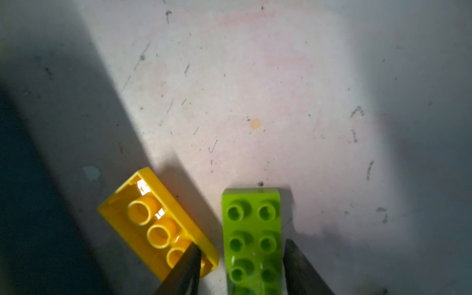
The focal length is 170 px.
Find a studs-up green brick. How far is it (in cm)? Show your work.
Location: (251, 206)
Edge pixels: (224, 242), (280, 241)
Size in the image = sqrt((280 - 224)^2 + (242 - 241)^2) = 56 px
Physical size: about 2.9 cm
Depth = focal length * physical size / size in the image = 170 * 2.9 / 56 = 8.8 cm
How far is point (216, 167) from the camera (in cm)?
9.8
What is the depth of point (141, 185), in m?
0.093
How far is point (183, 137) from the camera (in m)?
0.097
